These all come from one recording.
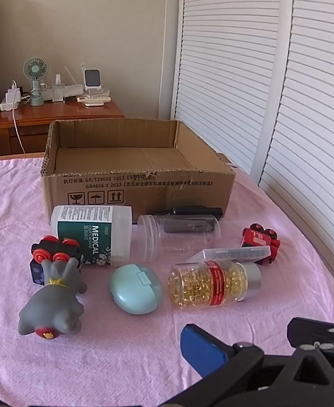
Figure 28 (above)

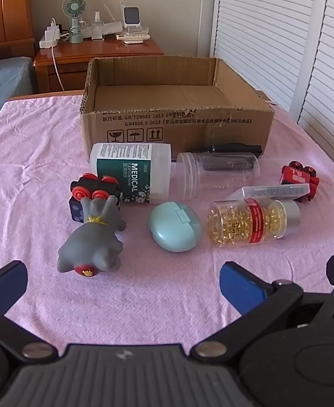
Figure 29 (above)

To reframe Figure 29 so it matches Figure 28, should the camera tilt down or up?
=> Up.
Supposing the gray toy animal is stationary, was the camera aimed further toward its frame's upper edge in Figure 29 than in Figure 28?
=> No.
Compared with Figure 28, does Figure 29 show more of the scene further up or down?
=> Down.
